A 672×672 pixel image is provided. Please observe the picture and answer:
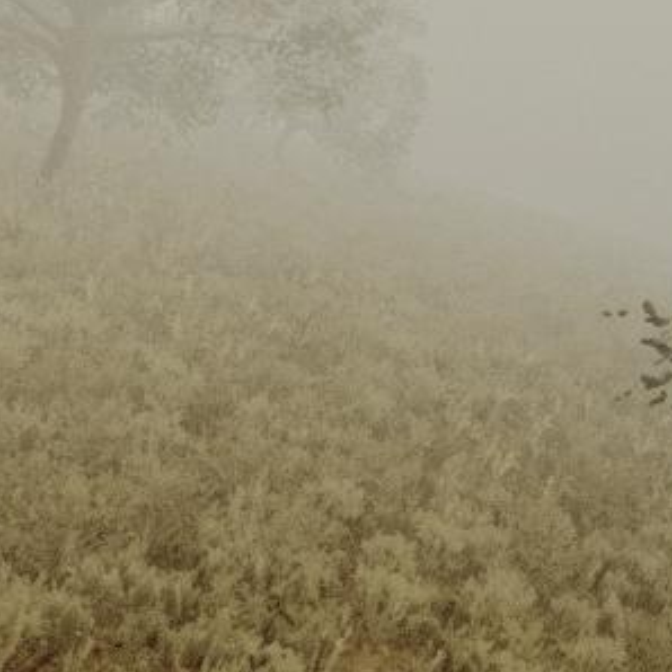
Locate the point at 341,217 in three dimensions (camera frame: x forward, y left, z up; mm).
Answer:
(20259, -276, 3336)

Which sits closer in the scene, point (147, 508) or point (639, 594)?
point (147, 508)

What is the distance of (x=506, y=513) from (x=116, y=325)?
201 inches

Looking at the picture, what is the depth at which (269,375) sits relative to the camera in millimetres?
8842

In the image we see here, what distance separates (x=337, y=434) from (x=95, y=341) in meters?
2.88

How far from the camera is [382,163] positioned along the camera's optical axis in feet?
84.2

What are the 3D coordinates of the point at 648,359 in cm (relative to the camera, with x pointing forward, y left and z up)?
(1368, -629, -49)

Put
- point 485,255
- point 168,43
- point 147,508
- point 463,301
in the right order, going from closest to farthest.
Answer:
point 147,508 < point 463,301 < point 485,255 < point 168,43

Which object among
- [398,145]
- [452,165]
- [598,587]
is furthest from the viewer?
[452,165]

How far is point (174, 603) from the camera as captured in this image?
17.5 feet

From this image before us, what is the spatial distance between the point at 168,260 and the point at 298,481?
16.5ft

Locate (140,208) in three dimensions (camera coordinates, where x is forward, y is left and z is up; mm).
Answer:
(13703, 3314, 2325)

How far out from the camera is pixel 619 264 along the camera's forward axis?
2653 cm

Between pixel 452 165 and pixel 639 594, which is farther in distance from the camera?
pixel 452 165

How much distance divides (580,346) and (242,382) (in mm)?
7431

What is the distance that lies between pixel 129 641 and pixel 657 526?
16.5 feet

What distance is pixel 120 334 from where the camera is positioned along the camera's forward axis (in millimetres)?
8932

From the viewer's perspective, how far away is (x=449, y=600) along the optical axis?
20.0ft

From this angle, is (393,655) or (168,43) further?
(168,43)

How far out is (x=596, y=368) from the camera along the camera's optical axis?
11.4m

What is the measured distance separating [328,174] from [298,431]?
2004cm

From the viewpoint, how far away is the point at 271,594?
570 cm

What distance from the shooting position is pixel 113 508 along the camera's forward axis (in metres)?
5.49
